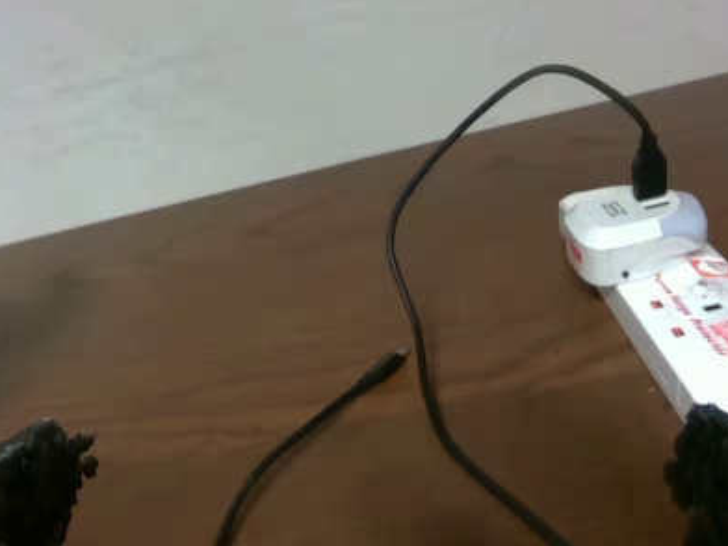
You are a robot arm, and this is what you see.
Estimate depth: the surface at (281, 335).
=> Roughly 16.0 in from the viewpoint.
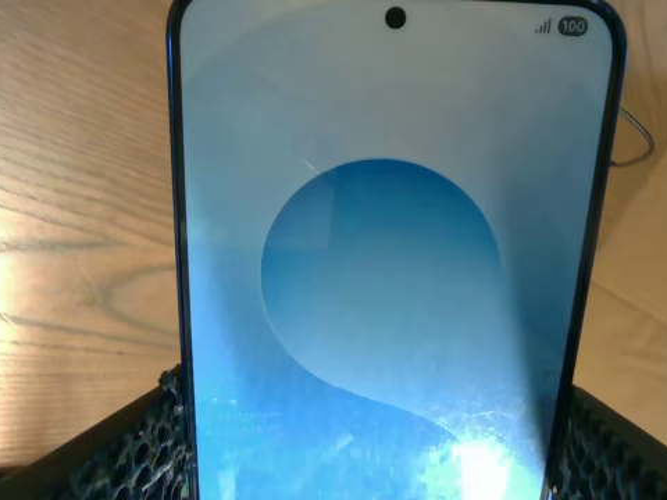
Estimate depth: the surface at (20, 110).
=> Roughly 10.0 in from the viewpoint.
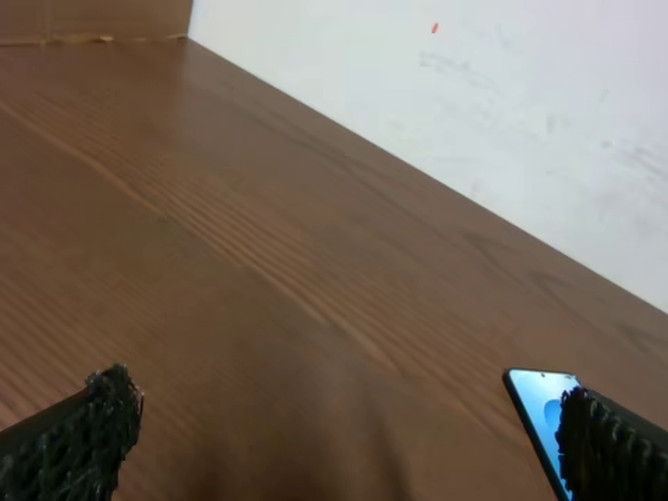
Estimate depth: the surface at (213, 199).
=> Roughly 15.9 in from the viewpoint.
